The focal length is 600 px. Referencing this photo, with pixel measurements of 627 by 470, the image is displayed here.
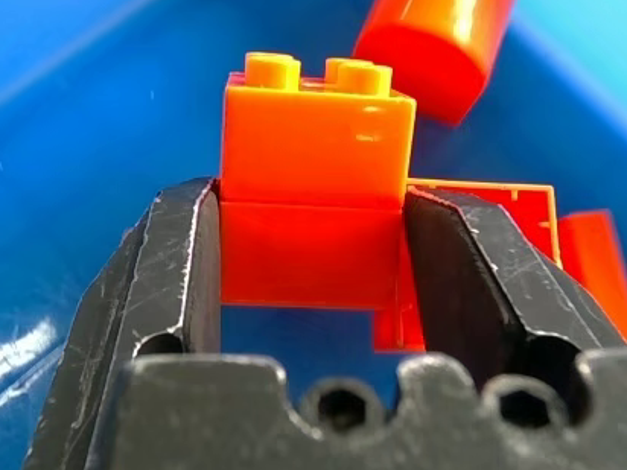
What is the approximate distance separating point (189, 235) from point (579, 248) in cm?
8.3

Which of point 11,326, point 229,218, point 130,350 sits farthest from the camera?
point 11,326

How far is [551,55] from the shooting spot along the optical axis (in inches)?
6.17

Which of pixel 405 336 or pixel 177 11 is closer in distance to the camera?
pixel 405 336

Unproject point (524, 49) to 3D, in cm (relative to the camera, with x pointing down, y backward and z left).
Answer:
(-4.9, -15.7, -5.5)

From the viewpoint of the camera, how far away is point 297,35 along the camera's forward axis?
152 mm

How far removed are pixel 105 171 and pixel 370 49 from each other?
0.068m

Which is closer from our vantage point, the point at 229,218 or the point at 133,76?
the point at 229,218

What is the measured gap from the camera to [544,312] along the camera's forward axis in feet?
0.221

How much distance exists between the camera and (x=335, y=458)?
49 mm

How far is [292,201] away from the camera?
3.87 inches

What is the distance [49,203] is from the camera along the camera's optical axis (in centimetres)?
13.7

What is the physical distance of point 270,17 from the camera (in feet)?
0.499

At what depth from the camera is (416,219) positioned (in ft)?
0.323

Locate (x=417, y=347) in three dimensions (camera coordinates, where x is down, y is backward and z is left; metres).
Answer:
(0.019, -0.108, -0.018)

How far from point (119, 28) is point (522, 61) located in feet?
0.338

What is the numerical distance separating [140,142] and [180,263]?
79 mm
